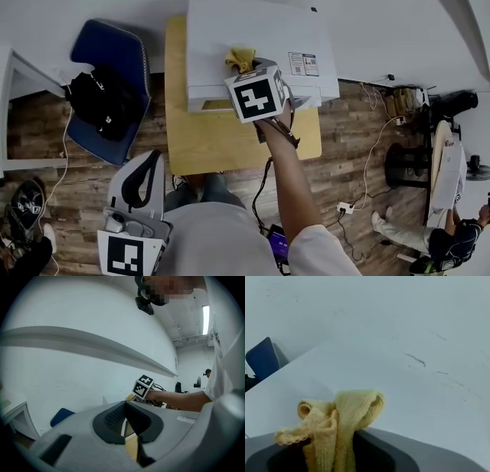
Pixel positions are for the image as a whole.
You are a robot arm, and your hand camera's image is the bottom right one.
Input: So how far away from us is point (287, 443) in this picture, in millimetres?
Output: 63 millimetres
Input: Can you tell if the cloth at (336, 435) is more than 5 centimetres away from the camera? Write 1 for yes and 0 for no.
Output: 1
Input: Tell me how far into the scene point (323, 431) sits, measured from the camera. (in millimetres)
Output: 74 millimetres
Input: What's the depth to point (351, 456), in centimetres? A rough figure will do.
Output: 9 centimetres
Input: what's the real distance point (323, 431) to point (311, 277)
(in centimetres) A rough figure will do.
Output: 49 centimetres
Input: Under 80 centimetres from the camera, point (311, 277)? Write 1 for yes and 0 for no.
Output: 1
